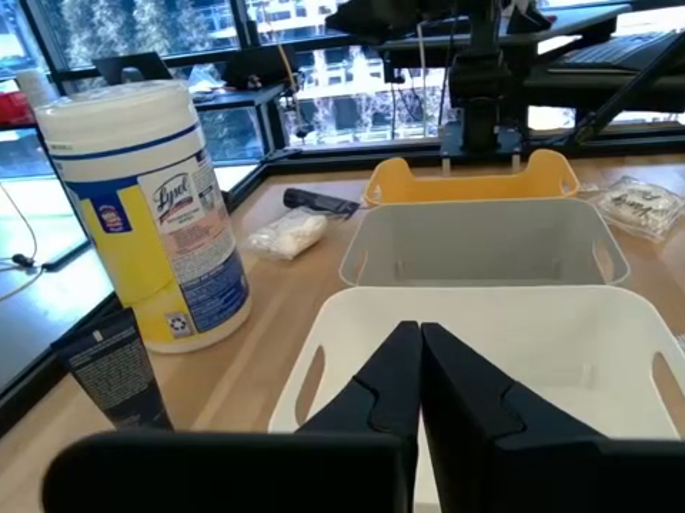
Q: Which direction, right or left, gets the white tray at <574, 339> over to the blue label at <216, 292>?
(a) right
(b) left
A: b
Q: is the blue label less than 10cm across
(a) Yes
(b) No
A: a
